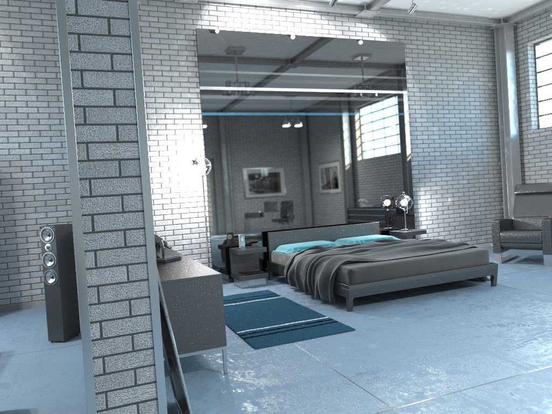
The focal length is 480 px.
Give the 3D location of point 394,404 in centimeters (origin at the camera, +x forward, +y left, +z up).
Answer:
(262, -65, -108)

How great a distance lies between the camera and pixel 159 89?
21.1 feet

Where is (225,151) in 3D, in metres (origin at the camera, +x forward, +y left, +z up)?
(6.61, 0.70, 0.77)

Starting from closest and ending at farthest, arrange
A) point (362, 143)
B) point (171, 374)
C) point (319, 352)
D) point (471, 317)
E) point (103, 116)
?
point (103, 116), point (171, 374), point (319, 352), point (471, 317), point (362, 143)

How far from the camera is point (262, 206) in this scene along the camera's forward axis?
681cm

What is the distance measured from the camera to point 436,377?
116 inches

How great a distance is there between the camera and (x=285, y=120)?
694 centimetres

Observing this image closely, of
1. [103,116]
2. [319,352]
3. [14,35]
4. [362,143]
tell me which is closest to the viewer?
[103,116]

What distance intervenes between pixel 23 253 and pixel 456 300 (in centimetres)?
501

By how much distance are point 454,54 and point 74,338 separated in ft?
24.2

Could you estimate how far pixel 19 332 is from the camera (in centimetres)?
471

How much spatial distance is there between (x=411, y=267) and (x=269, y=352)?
6.67 feet

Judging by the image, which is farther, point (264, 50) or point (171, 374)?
point (264, 50)

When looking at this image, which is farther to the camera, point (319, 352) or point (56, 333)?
point (56, 333)

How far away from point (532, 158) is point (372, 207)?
318 centimetres

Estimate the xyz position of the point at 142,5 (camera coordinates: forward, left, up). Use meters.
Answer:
(6.35, 1.77, 2.67)

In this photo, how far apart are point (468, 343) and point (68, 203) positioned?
485cm

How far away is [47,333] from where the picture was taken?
460cm

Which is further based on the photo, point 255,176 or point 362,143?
point 362,143

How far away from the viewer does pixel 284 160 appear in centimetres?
694

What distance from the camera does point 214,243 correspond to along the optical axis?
21.5ft

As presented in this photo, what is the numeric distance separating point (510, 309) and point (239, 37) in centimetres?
483

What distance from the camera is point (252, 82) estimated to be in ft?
22.2
